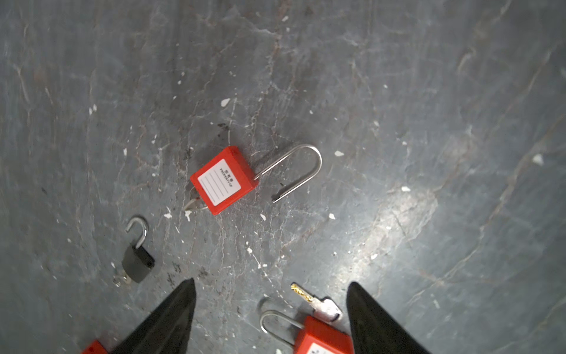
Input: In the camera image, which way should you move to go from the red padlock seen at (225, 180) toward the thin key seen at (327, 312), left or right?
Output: Right.
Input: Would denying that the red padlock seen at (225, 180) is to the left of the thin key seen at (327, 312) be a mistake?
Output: Yes.
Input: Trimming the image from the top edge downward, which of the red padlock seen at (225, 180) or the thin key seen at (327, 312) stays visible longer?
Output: The thin key.
